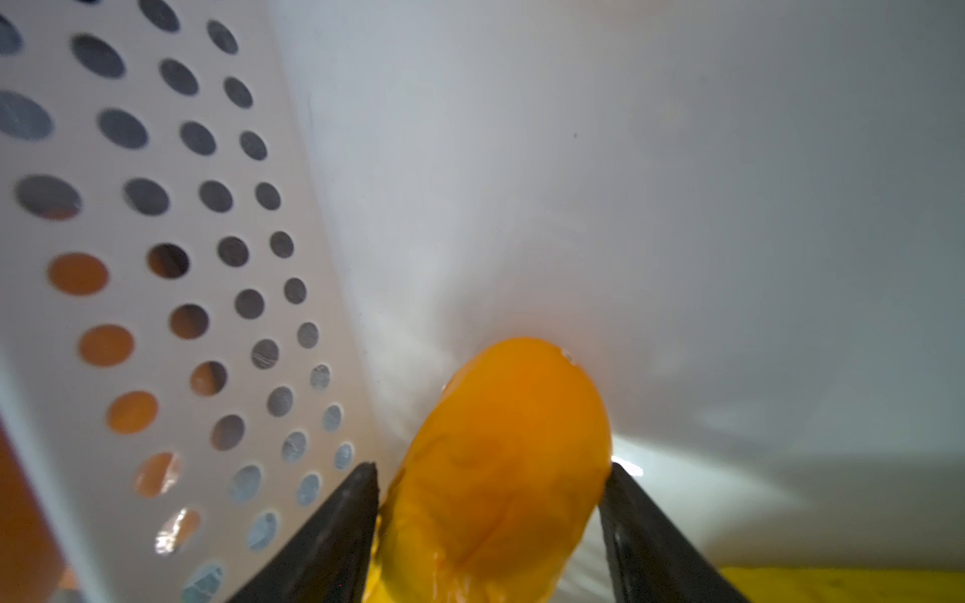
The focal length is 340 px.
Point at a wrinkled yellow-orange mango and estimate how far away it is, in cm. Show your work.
Pixel: (494, 495)
Edges: (410, 448), (581, 536)
Apparent size = sqrt((581 - 410)^2 + (536 - 448)^2) = 192 px
Physical size ≈ 4.3 cm
Distance = focal length * physical size / apparent size = 340 * 4.3 / 192 = 7.6 cm
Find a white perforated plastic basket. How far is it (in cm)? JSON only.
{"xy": [149, 126], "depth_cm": 7.9}
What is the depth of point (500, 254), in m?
0.103
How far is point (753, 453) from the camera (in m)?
0.093
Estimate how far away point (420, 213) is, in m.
0.109
